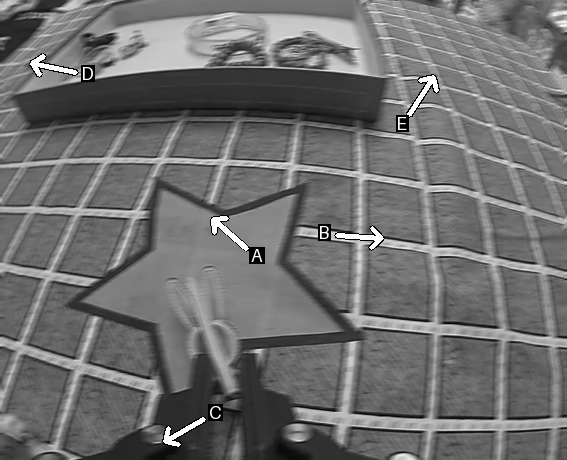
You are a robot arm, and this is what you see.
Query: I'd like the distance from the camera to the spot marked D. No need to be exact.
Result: around 33 cm
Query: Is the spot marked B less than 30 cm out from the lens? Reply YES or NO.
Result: YES
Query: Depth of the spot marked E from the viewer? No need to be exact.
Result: around 28 cm
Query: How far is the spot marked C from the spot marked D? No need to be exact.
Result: around 47 cm
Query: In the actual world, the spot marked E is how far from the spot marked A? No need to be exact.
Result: around 24 cm
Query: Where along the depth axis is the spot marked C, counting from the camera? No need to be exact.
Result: around 7 cm
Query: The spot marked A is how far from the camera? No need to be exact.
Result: around 18 cm
